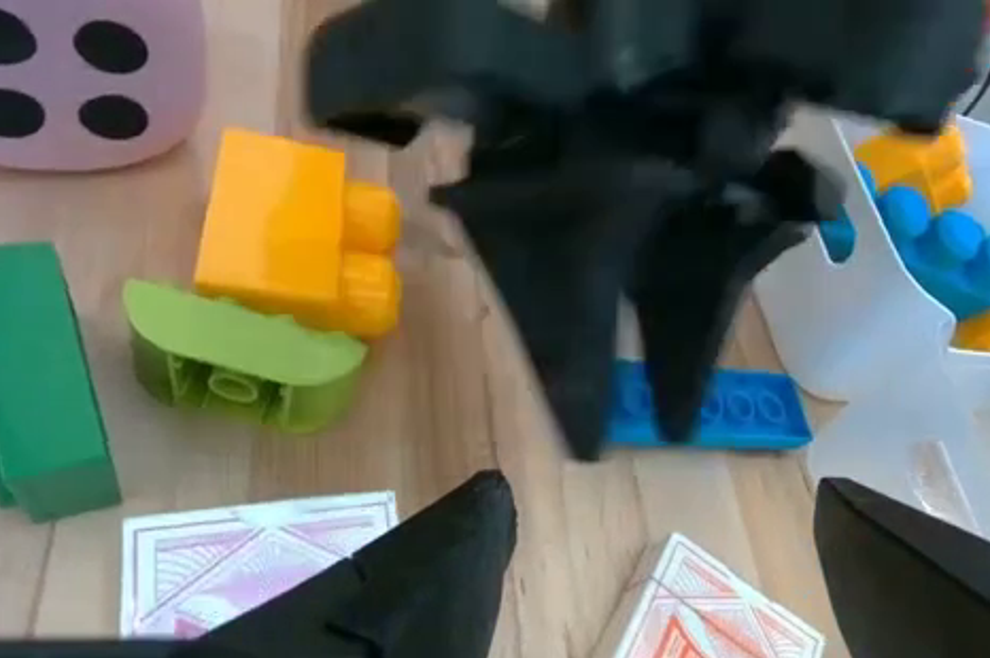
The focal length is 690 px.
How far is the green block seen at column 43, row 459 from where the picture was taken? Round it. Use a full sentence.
Along the camera's viewing axis, the green block seen at column 43, row 459 is 15 cm out.
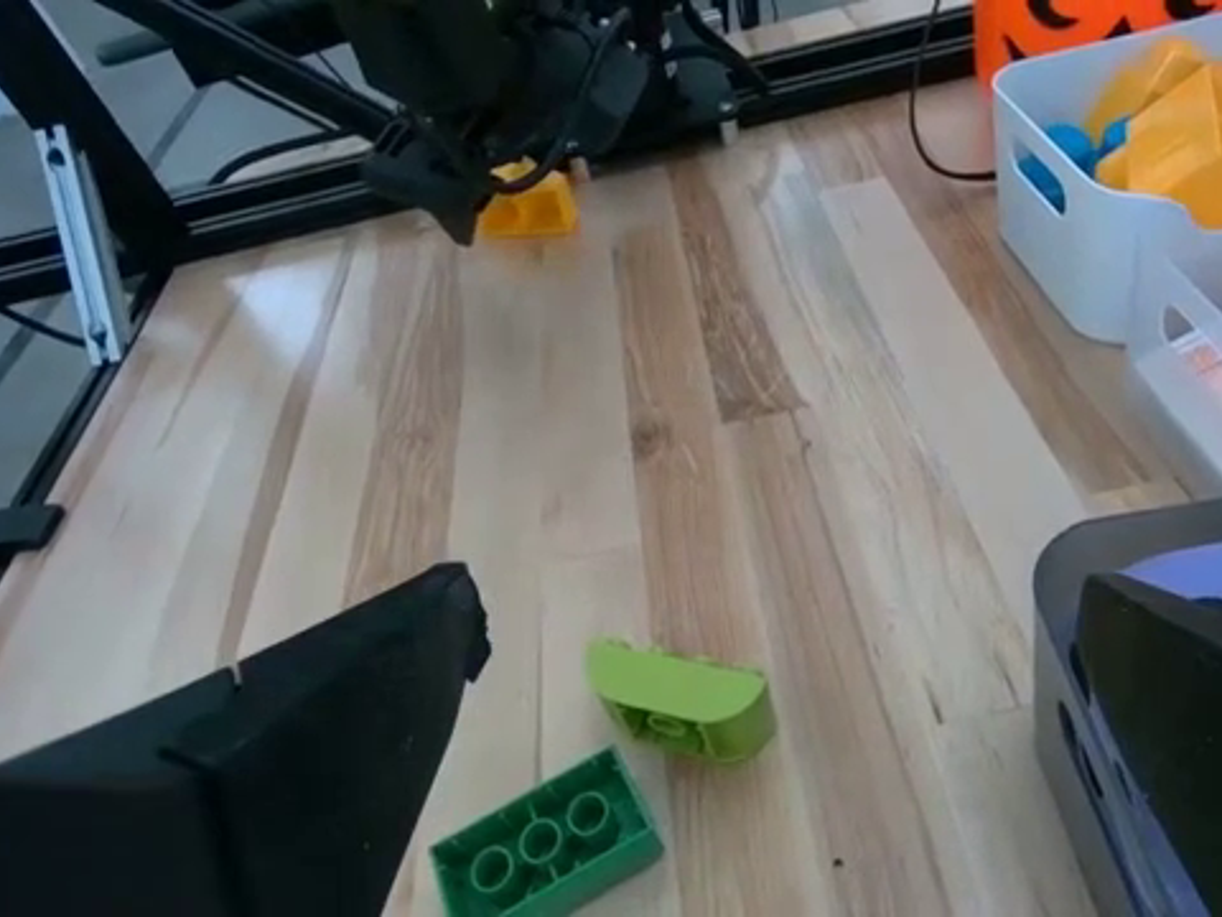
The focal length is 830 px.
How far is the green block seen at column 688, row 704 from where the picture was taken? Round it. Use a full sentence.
Along the camera's viewing axis, the green block seen at column 688, row 704 is 26 cm out.
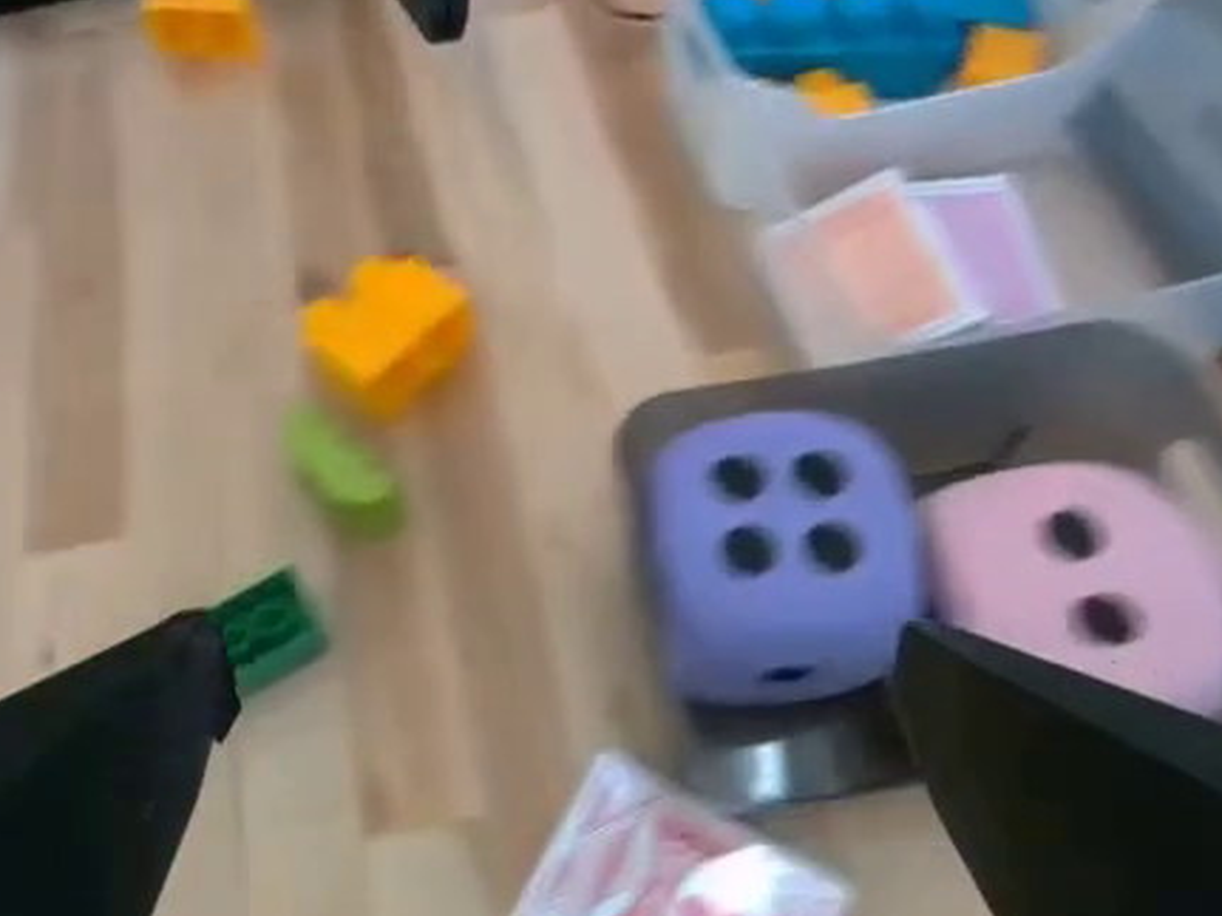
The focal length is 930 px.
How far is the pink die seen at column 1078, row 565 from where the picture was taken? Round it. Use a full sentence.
Along the camera's viewing axis, the pink die seen at column 1078, row 565 is 27 cm out.
